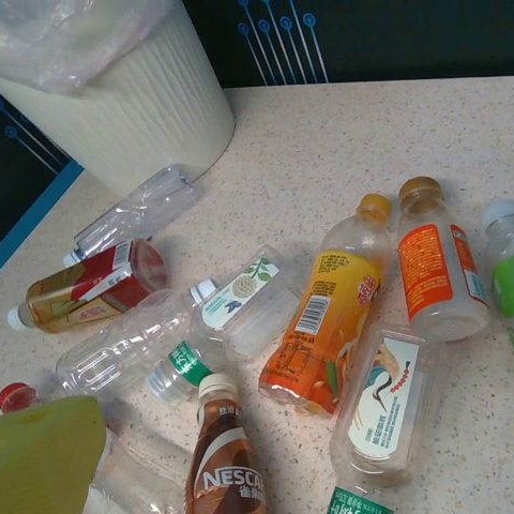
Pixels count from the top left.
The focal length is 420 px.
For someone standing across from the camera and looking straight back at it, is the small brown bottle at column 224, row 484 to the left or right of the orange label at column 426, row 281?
right
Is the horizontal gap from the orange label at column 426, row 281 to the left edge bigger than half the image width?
yes
